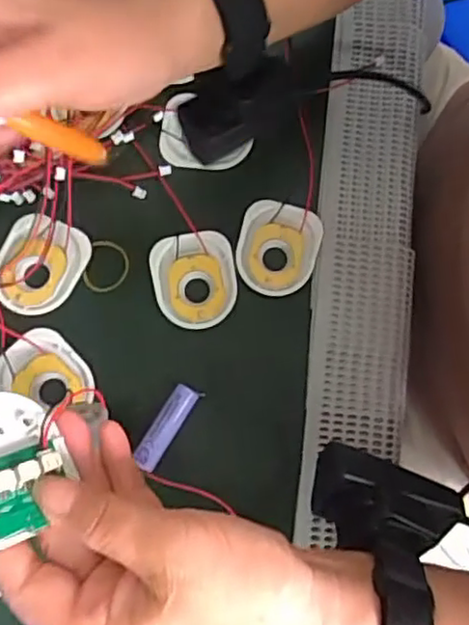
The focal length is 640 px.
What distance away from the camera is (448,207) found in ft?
1.331

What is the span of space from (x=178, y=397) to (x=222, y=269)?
0.079 meters

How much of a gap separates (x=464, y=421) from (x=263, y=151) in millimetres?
229

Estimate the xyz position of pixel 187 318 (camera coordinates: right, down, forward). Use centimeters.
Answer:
(-2.7, 0.3, 38.3)

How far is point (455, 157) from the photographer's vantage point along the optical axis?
1.342 feet

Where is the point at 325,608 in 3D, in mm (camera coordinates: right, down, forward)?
(36, 113, 258)

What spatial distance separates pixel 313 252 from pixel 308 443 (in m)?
0.113

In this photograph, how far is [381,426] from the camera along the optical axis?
0.375 m

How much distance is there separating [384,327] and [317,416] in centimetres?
6.6

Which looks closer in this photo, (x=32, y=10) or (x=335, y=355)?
(x=32, y=10)

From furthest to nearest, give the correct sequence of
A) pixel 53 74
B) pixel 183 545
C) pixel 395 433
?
pixel 395 433 > pixel 183 545 > pixel 53 74

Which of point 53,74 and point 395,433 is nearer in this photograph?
point 53,74

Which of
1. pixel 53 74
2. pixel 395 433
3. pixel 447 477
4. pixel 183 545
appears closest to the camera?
pixel 53 74

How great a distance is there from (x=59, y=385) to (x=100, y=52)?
0.213m

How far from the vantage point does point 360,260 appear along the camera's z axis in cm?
39.2

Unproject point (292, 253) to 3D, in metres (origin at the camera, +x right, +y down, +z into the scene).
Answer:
(0.036, -0.037, 0.391)

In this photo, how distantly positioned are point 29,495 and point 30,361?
0.423 feet

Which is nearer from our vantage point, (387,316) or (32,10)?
(32,10)

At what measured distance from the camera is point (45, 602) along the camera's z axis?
254mm

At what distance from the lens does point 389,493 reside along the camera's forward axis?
0.307 m

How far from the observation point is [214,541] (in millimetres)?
252

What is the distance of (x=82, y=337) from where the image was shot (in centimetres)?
44.1

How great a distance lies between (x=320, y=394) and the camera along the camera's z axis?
383mm
